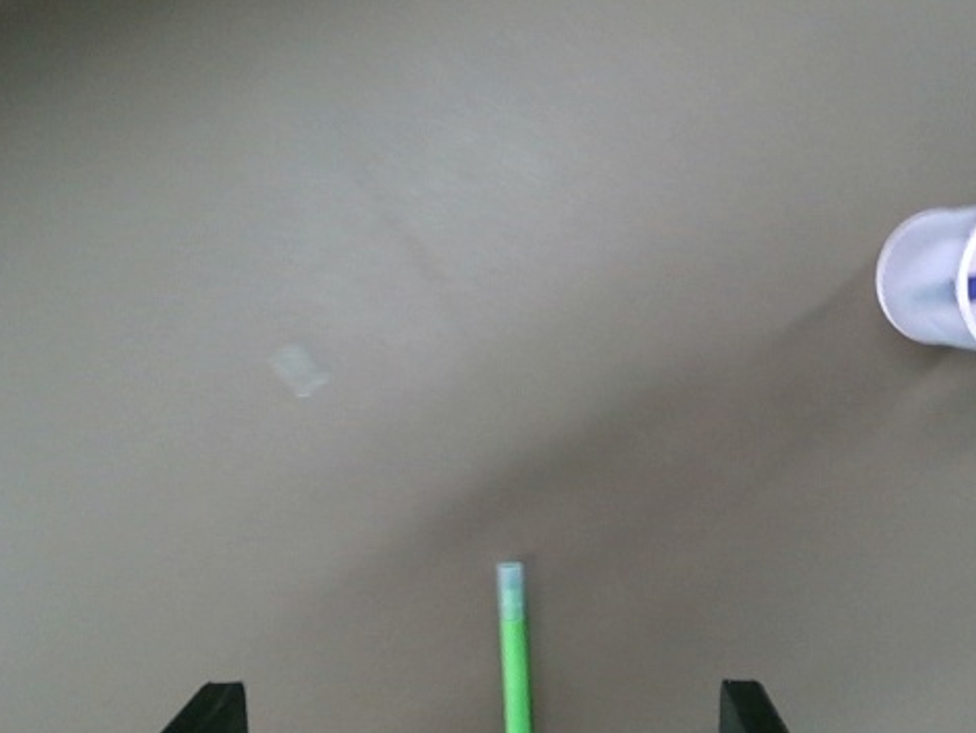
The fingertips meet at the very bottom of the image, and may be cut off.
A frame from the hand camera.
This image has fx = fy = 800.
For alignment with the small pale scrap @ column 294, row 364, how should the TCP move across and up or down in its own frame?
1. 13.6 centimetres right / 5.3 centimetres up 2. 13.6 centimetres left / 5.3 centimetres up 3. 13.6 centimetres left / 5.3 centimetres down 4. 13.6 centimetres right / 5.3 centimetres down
2. 13.6 centimetres left / 5.3 centimetres up
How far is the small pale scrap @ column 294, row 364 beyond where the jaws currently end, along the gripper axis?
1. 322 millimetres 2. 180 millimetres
1. 322 millimetres
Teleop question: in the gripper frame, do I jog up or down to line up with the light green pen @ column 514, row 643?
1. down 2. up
1. down
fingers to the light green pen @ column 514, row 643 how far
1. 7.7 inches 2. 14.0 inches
2. 14.0 inches
